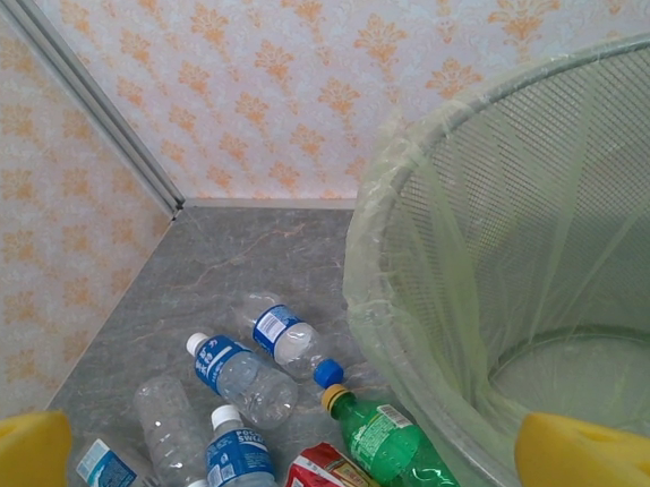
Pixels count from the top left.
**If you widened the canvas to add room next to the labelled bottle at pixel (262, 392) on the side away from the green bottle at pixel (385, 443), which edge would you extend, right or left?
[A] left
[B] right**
[A] left

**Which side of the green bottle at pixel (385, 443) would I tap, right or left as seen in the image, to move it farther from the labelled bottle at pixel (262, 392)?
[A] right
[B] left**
[B] left

